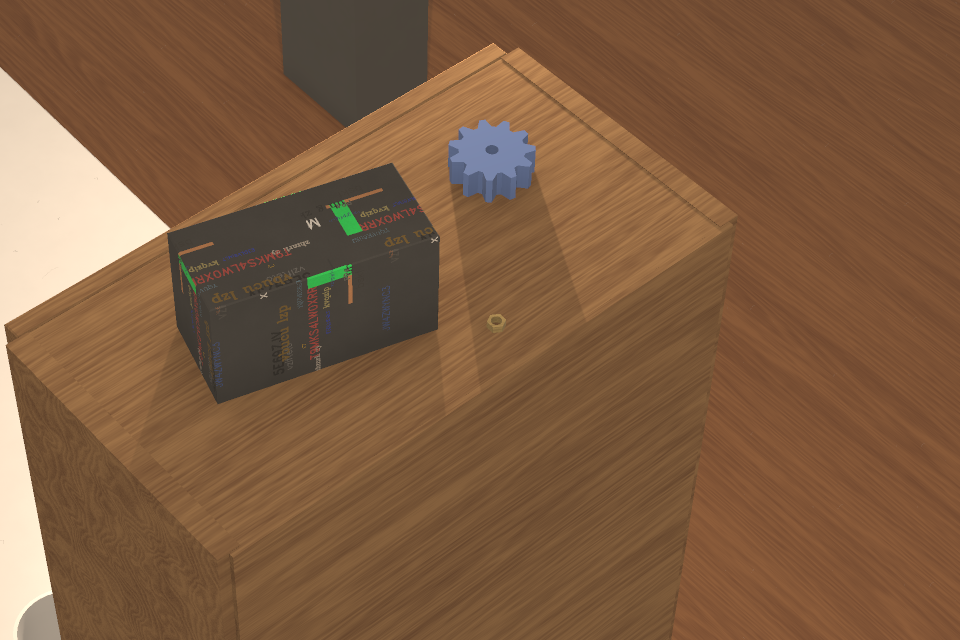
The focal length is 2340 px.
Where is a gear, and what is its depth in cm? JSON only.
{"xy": [491, 160], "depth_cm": 139.4}
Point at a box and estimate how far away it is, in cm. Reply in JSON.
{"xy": [305, 281], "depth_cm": 124.7}
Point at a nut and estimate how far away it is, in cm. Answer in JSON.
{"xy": [496, 319], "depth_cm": 133.1}
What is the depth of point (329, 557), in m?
1.291
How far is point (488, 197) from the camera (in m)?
1.394
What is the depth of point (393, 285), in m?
1.282
